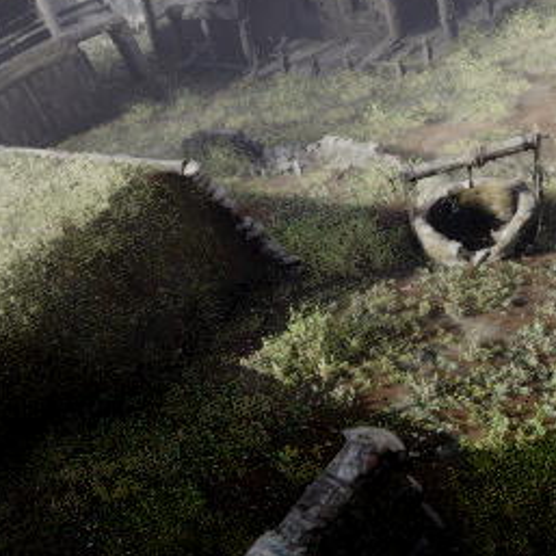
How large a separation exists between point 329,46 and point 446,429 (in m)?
20.7

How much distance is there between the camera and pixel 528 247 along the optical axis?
45.2 feet

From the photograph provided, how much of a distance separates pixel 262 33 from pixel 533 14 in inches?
431

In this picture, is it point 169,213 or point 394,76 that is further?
point 394,76

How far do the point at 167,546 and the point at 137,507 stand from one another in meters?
0.82

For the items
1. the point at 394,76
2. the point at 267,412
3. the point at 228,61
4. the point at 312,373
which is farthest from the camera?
the point at 228,61

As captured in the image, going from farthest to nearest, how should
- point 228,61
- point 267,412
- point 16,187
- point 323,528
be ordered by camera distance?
point 228,61 → point 16,187 → point 267,412 → point 323,528

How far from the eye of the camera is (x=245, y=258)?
1376cm

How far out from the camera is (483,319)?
1227 centimetres

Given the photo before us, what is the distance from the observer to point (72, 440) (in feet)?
34.2

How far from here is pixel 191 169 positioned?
42.7 feet

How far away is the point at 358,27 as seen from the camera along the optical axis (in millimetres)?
27605

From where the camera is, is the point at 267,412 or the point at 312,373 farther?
the point at 312,373

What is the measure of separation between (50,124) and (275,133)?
412 inches

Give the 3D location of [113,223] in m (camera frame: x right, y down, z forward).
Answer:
(-2.98, -0.96, 12.35)

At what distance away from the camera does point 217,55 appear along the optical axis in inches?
1196

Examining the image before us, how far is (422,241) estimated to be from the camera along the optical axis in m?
14.1

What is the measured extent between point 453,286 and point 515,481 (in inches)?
187

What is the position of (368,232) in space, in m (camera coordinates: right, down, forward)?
(1.56, -0.77, 14.28)

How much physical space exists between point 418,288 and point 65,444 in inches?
270

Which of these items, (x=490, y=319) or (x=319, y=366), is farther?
(x=490, y=319)

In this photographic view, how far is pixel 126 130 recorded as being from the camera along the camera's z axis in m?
27.1

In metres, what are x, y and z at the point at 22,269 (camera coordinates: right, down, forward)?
(-4.43, -0.18, 11.54)
